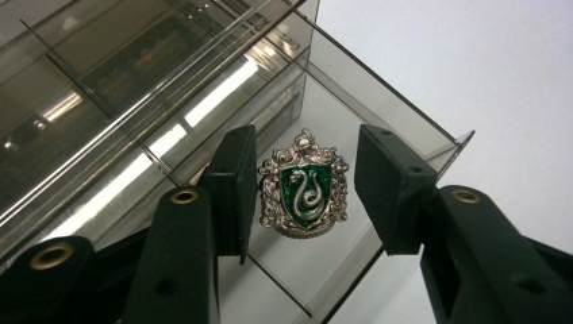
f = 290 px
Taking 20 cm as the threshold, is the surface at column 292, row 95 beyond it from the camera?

no

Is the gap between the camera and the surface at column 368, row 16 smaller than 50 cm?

yes

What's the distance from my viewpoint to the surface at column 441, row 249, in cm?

Its depth is about 6.8 cm.

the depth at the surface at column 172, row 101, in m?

0.091 m.

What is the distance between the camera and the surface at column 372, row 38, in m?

That's 0.228 m.

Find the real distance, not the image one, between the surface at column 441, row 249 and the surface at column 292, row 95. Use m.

About 0.119 m, straight-line.

